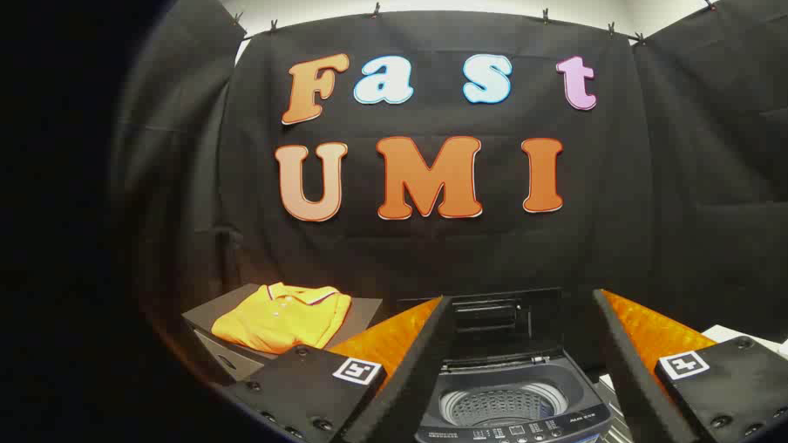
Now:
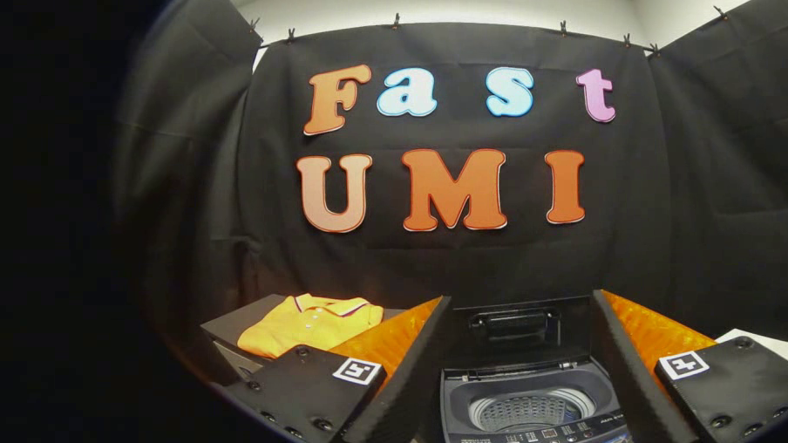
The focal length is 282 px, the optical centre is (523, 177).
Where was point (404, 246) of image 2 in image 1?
[379, 234]
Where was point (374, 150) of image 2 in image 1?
[350, 138]
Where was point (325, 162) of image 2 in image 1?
[302, 151]
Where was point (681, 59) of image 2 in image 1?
[666, 48]
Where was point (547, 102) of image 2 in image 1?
[526, 89]
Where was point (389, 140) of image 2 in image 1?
[364, 128]
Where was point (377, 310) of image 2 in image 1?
[345, 299]
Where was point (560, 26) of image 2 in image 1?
[543, 14]
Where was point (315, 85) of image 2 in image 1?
[295, 74]
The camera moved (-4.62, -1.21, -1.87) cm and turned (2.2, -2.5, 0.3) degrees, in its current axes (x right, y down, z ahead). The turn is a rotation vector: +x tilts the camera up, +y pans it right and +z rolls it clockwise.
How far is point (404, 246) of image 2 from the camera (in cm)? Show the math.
Same point in image 1: (379, 234)
Lens distortion: too large to triangulate
Depth by eye ≈ 89.6 cm
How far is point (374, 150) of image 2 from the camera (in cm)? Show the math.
Same point in image 1: (350, 138)
Lens distortion: too large to triangulate
Depth by eye ≈ 90.8 cm
